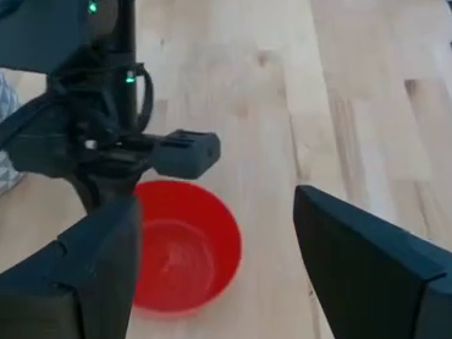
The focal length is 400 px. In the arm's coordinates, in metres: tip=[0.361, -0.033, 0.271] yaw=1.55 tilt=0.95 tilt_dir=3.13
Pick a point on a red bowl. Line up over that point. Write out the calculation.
Red bowl: pixel (177, 245)
Going straight down, the gripper lands at: (195, 336)
Gap right in the image ≈ -0.015 m
Gap up in the image ≈ 0.076 m
Image right, in the arm's axes = (cos(yaw), sin(yaw)) = (cos(1.55), sin(1.55)) = (0.021, 1.000)
Image up, in the arm's axes = (-sin(yaw), cos(yaw)) = (-1.000, 0.021)
Move = gap right * image right + gap up * image up = -0.015 * (0.021, 1.000) + 0.076 * (-1.000, 0.021) = (-0.076, -0.013) m
New position = tip + move = (0.361, -0.033) + (-0.076, -0.013) = (0.285, -0.046) m
Length of the move = sqrt((-0.076)^2 + (-0.013)^2) = 0.077 m
Lined up before moving (within 0.02 m)? 0.077 >= 0.02, so no
